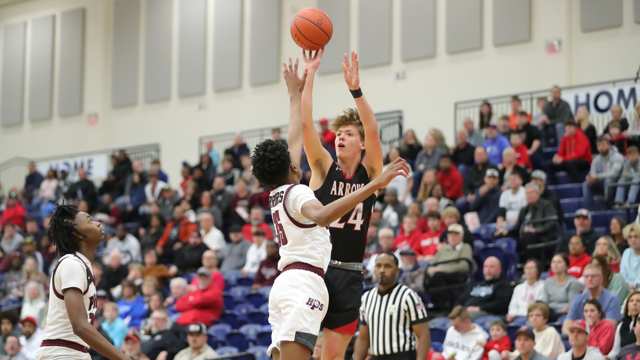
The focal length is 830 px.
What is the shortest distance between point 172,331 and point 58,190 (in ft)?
36.5

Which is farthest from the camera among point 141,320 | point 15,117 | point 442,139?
point 15,117

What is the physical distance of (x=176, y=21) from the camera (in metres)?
23.8

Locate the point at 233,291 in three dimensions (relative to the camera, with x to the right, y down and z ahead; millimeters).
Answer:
(-1412, 1830, 13672)

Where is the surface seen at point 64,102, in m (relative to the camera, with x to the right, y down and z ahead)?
(-7.79, -2.37, 25.47)

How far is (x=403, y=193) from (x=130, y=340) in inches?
248

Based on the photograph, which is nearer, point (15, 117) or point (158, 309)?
point (158, 309)

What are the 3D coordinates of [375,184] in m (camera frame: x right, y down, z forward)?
(0.33, 0.03, 4.85)

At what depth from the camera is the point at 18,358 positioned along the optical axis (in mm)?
12211

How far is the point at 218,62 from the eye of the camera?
22953mm

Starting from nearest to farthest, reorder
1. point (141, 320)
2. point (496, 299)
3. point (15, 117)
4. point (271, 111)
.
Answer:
point (496, 299) < point (141, 320) < point (271, 111) < point (15, 117)

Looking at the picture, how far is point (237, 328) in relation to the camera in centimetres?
1269

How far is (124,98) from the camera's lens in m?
24.5

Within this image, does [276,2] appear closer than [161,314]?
No

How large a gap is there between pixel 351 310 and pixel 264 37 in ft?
56.3

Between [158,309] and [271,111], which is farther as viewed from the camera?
[271,111]

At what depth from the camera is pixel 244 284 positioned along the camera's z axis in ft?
46.6

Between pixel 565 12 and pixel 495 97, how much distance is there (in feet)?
7.64

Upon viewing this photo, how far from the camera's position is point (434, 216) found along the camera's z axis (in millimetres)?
12586

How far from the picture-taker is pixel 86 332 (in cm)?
502

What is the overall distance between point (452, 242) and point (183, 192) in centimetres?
897

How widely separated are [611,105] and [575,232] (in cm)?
517

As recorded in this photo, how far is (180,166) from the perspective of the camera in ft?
76.7
